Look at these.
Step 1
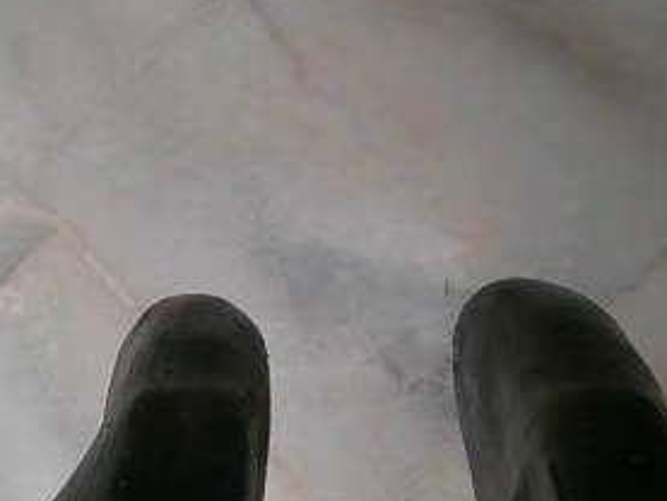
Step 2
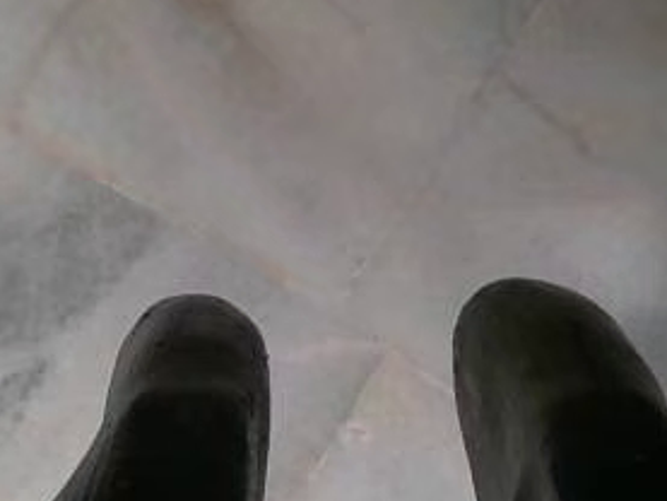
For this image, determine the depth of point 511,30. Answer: 64.8 cm
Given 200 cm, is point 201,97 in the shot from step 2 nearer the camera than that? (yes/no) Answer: yes
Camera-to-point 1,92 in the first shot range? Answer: 63.9 cm
